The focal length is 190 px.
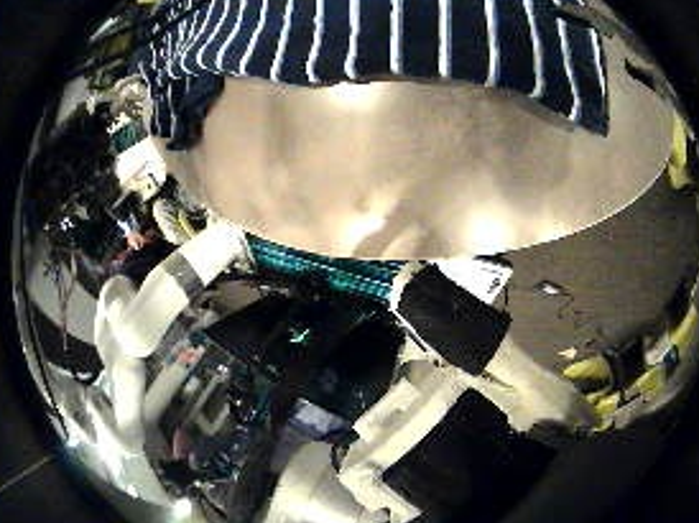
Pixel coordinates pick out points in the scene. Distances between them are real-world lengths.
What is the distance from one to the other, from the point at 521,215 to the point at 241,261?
19.89 inches

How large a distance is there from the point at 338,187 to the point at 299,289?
24.9 cm

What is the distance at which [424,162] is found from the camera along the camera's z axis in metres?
0.123

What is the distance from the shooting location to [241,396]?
0.228m

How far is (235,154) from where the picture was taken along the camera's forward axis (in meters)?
0.184

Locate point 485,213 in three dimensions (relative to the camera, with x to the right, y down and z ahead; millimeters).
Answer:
(105, -37, 125)

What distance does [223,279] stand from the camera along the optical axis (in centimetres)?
39.8

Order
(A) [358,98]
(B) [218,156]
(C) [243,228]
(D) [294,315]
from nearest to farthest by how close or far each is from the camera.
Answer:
(A) [358,98] < (B) [218,156] < (C) [243,228] < (D) [294,315]

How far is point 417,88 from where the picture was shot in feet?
0.302

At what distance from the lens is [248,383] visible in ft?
0.809

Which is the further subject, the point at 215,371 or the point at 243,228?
the point at 215,371

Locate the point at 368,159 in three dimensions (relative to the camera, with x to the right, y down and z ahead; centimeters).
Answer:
(1.4, -7.9, 13.8)

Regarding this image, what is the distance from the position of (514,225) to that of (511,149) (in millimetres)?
60

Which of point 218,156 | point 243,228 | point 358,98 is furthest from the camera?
point 243,228

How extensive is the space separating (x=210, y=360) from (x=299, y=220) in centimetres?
507.2

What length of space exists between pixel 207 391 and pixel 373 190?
5.447 metres

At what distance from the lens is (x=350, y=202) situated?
0.558 feet

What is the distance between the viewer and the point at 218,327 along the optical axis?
0.344m

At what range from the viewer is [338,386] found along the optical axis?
0.894 feet

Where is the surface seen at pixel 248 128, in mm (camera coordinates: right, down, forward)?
(-104, -132, 157)

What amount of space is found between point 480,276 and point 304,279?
0.306 metres

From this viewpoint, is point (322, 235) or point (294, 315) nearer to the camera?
point (322, 235)

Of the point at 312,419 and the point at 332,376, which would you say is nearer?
the point at 332,376
